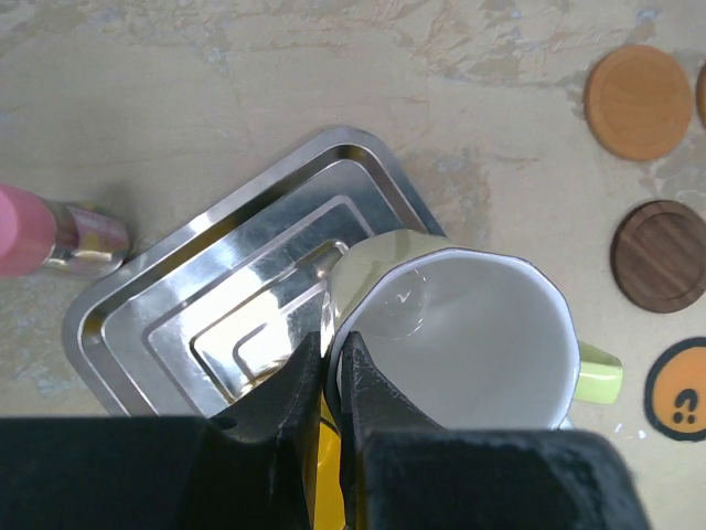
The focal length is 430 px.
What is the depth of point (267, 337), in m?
0.307
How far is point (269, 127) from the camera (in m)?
0.306
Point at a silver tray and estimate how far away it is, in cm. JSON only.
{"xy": [200, 319], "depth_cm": 30.1}
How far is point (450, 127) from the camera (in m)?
0.322
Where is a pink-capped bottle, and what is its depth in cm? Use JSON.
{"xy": [77, 240], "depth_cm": 22.7}
